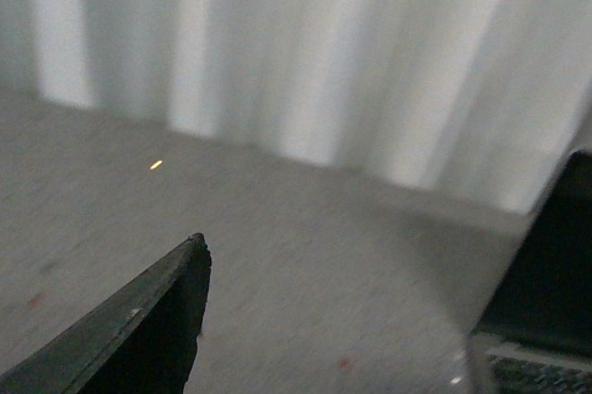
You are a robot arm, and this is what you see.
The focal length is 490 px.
<question>How far is the laptop at (554,373) from the end of the gripper fingers? Roughly is fine.</question>
<answer>about 439 mm</answer>
